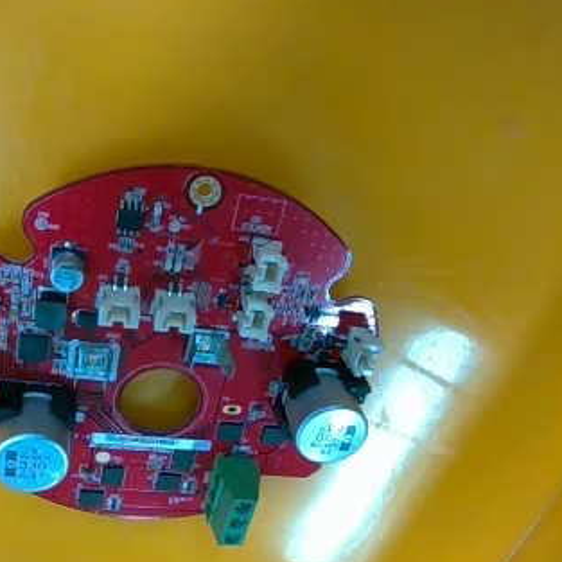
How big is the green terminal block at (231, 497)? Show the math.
True size ≈ 2.1 cm
Edges: (226, 545), (236, 456)
Apparent size = sqrt((236 - 226)^2 + (545 - 456)^2) = 90 px
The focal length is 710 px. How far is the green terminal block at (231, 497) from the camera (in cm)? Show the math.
Depth = focal length * true size / apparent size = 710 * 2.1 / 90 = 16.6 cm
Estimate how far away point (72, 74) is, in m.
0.14
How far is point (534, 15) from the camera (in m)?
0.14
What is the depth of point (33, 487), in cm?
14.5
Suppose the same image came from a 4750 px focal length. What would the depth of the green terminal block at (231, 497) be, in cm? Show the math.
Depth = focal length * true size / apparent size = 4750 * 2.1 / 90 = 110.8 cm
